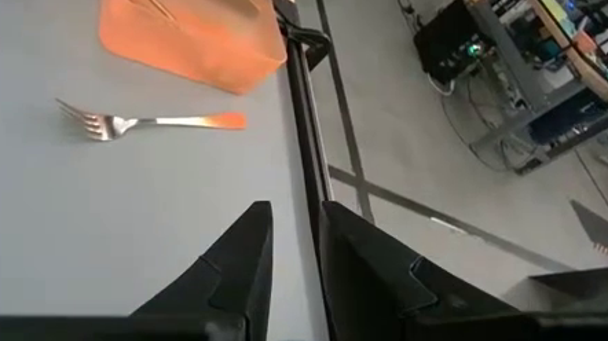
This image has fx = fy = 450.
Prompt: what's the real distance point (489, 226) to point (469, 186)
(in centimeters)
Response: Around 26 cm

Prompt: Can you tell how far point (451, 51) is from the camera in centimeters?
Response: Around 326 cm

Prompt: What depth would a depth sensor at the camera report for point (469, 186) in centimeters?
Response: Around 280 cm

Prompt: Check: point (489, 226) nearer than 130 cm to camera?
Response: No

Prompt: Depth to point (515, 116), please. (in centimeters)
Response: Around 306 cm

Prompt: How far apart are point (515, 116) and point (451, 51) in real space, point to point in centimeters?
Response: Around 63 cm

